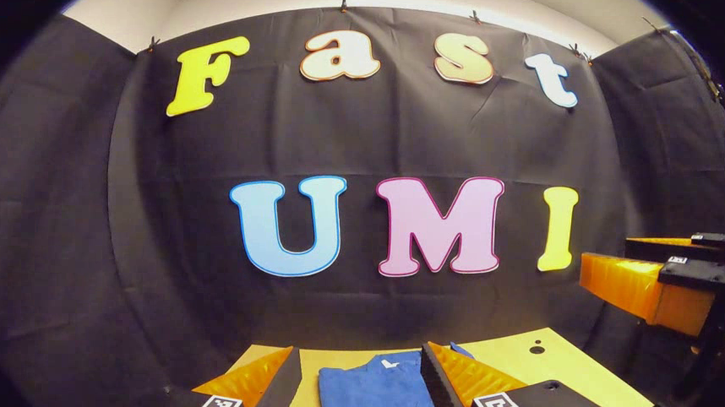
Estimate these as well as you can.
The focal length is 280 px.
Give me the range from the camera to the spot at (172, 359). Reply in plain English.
Somewhere near 61.2 centimetres.

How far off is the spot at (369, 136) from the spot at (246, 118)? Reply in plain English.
I get 36.6 centimetres.

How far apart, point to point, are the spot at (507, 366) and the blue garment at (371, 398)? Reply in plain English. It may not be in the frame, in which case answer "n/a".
I get 40.8 centimetres.

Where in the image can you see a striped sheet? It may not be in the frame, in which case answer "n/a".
n/a

